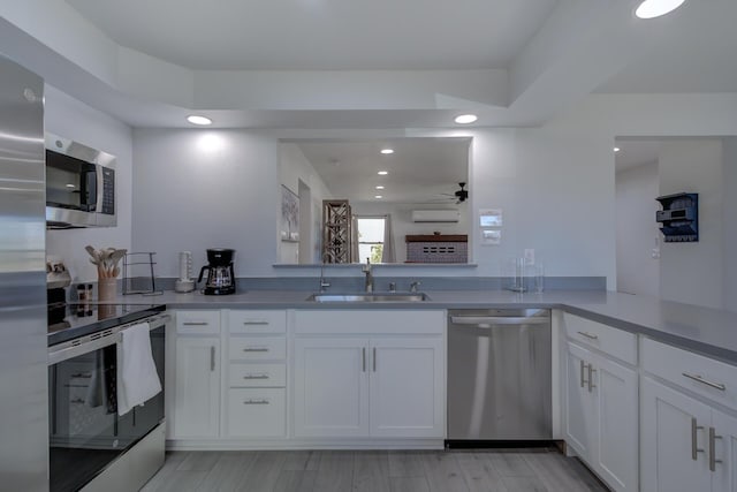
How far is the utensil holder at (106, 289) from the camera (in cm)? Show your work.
Endpoints: (107, 277), (107, 302)
True span ~ 14.1 cm
Span in pixels = 302 - 277 = 25 px
Focal length ~ 360 px
Depth = focal length * true span / span in pixels = 360 * 14.1 / 25 = 203.0 cm
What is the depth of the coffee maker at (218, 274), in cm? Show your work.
Endpoints: (215, 248), (215, 295)
True span ~ 31.8 cm
Span in pixels = 295 - 248 = 47 px
Depth = focal length * true span / span in pixels = 360 * 31.8 / 47 = 243.6 cm
